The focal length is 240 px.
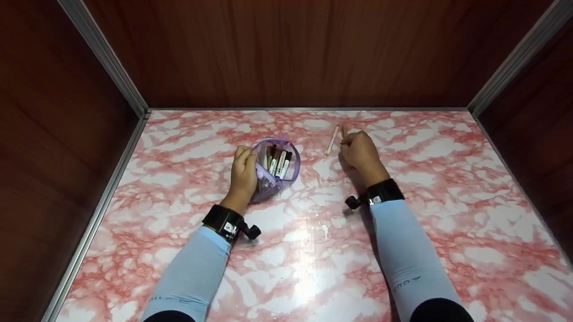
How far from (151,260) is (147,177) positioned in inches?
9.25

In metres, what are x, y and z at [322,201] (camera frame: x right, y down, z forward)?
(0.106, 0.100, 0.622)

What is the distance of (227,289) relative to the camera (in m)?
0.507

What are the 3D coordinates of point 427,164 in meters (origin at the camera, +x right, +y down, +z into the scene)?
(0.425, 0.005, 0.686)

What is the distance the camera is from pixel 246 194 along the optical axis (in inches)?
22.40

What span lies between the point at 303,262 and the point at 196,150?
44.8 cm

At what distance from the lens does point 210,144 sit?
735mm

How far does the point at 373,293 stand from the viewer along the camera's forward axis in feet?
1.635

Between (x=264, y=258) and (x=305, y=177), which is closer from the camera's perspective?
(x=264, y=258)

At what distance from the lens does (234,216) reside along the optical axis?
53.0 centimetres

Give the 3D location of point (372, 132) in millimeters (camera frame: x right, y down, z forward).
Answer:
(291, -97, 754)

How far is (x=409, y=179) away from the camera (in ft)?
2.151

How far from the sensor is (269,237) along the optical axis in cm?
56.7

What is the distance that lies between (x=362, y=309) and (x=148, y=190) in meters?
0.596

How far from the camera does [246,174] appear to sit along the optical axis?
1.854ft

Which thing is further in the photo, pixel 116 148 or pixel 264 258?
pixel 116 148

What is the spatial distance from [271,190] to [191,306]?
11.36 inches

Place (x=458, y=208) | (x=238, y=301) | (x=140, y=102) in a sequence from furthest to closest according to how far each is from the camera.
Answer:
(x=140, y=102) → (x=458, y=208) → (x=238, y=301)

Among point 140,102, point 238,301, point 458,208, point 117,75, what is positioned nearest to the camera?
point 238,301

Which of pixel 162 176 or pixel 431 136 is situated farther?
pixel 431 136

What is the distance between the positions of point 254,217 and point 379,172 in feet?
1.078

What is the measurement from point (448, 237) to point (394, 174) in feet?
0.648

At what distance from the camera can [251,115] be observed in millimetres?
806
